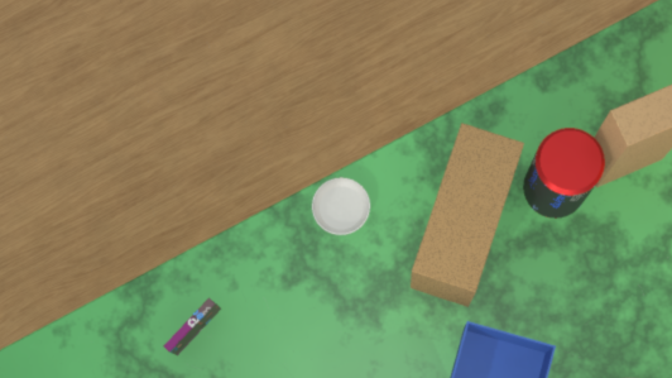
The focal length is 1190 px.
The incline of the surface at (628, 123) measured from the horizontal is 0 degrees.
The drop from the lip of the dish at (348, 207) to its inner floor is 0.9 centimetres.
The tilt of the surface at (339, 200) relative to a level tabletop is 0 degrees.
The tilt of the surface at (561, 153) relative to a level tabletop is 0 degrees.
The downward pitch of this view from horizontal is 77 degrees.
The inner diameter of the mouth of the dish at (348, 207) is 5.8 centimetres.
